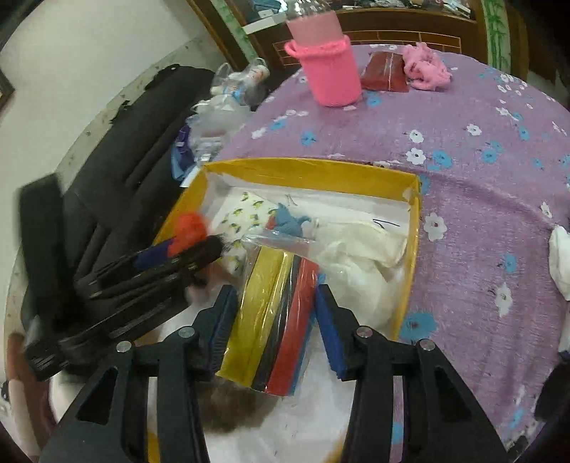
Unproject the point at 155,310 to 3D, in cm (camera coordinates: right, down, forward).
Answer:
(-6.2, 4.0, 9.8)

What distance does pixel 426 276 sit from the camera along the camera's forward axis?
132 millimetres

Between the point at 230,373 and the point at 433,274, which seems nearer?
the point at 230,373

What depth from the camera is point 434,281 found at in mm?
127

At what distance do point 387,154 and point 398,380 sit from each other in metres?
0.207

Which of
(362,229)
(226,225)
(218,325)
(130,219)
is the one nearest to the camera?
(218,325)

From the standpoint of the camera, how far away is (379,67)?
25.8 cm

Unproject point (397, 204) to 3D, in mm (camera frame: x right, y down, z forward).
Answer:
(102, -24, 159)

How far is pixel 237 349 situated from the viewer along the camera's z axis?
0.107 metres

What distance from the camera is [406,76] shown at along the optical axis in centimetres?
23.9

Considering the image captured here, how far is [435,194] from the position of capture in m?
0.155

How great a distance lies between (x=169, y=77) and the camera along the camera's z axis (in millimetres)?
880

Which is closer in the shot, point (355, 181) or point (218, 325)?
point (218, 325)

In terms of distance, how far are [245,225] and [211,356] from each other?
129 mm

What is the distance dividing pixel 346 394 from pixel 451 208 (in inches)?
6.68

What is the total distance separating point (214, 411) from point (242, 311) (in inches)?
4.53

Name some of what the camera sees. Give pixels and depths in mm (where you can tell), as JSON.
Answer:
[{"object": "blue cloth", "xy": [290, 222], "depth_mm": 166}, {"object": "white bag", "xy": [356, 249], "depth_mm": 134}, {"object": "dark red pouch", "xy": [384, 73], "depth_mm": 248}, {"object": "pink cloth", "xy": [425, 67]}, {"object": "box", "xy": [310, 169], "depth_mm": 185}]

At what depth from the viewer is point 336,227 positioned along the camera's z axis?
14.6 centimetres
